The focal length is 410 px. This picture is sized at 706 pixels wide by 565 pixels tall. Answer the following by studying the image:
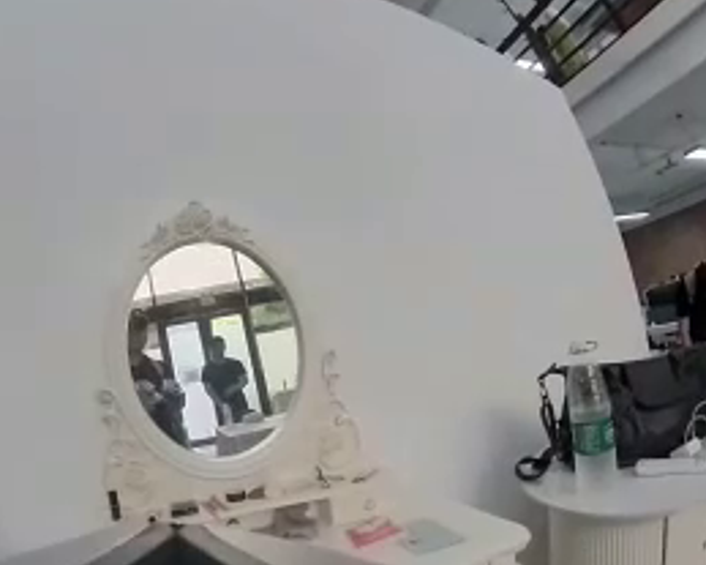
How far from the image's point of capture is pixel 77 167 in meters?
0.898

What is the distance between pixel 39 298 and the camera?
78.4 cm

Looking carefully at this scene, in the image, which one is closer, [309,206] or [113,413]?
[113,413]

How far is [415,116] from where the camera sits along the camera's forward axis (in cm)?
144.3

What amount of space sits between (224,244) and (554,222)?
122.6 cm

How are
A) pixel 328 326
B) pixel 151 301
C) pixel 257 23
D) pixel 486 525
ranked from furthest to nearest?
pixel 257 23 → pixel 328 326 → pixel 151 301 → pixel 486 525

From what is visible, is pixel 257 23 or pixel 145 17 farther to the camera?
pixel 257 23

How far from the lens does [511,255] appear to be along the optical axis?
57.74 inches

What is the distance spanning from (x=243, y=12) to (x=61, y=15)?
23.86 inches

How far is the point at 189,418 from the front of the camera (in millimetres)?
925

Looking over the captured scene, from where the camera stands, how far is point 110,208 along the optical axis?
3.007 ft

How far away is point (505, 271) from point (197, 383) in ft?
3.404

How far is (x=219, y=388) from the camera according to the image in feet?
3.210

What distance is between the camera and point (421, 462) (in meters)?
1.142

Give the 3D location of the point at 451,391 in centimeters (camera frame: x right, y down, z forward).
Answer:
(29.1, 30.5, 123.5)

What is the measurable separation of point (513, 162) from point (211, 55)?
43.78 inches

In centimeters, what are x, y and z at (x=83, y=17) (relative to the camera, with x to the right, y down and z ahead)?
(-75.8, -88.2, 100.9)
